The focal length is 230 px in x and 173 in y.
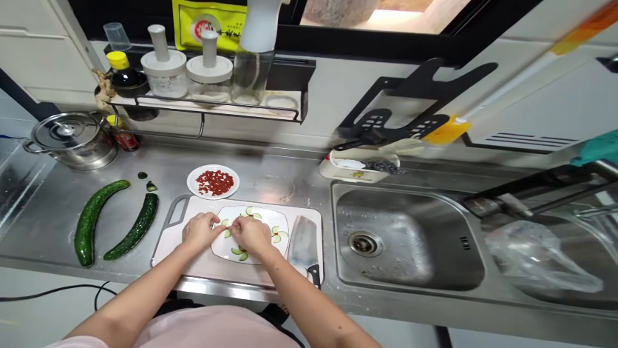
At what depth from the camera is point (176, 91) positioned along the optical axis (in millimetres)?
405

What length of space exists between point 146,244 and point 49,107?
0.564 metres

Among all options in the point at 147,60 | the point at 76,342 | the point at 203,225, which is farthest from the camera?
the point at 203,225

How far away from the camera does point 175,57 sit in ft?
1.237

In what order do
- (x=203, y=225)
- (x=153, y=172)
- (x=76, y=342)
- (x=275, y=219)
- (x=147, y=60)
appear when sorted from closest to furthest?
(x=76, y=342) → (x=147, y=60) → (x=203, y=225) → (x=275, y=219) → (x=153, y=172)

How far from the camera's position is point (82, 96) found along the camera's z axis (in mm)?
474

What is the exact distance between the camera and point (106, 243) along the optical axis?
412 millimetres

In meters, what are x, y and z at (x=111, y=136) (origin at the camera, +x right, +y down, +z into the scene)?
(-0.534, -0.154, 0.535)

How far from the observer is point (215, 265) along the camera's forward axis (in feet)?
1.565

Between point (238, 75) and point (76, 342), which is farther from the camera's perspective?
point (238, 75)

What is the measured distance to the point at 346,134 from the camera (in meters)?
0.652

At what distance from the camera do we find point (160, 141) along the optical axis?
64.9 cm

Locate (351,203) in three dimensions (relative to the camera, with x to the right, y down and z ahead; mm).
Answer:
(133, 138, 920)

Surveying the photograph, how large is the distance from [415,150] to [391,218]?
0.388 meters

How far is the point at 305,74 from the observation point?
1.656ft

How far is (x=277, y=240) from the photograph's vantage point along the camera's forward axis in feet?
1.831

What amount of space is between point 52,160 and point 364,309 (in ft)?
3.171

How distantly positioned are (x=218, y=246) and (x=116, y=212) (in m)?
0.296

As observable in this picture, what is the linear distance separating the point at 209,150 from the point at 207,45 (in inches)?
15.67

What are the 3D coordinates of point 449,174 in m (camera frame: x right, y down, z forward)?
(0.418, 0.016, 1.002)

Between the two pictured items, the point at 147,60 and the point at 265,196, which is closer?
the point at 147,60

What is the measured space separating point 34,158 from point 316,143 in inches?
33.47

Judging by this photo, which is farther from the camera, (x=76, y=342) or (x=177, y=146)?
(x=177, y=146)
